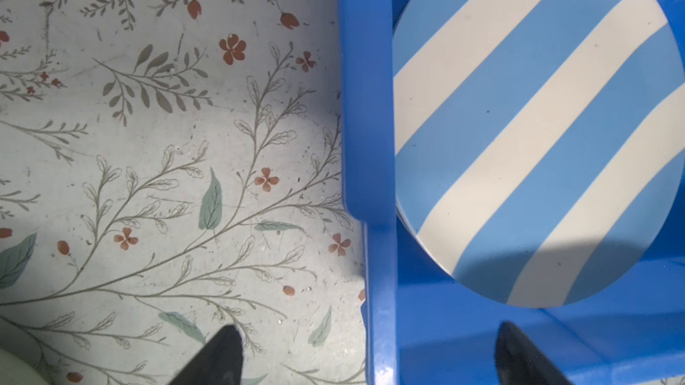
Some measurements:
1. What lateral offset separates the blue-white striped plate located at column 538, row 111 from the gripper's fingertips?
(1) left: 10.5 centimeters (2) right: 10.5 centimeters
2
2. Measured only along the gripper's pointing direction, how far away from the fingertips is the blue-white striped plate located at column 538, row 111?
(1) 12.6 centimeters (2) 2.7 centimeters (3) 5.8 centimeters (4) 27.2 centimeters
1
